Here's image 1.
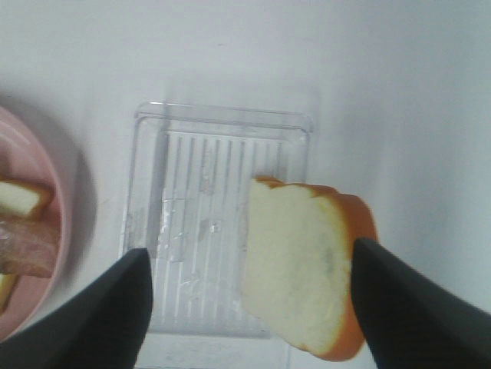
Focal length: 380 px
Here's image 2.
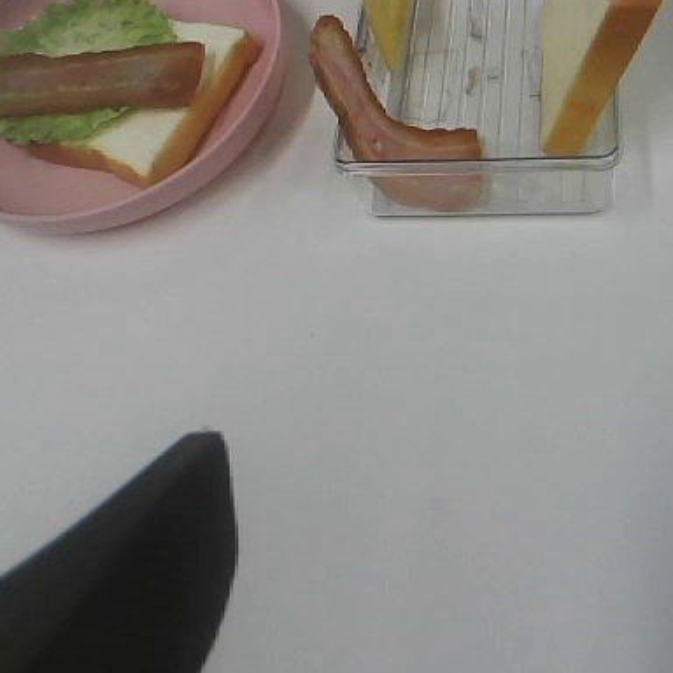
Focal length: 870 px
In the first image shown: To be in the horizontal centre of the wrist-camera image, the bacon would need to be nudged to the right.
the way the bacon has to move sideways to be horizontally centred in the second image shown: right.
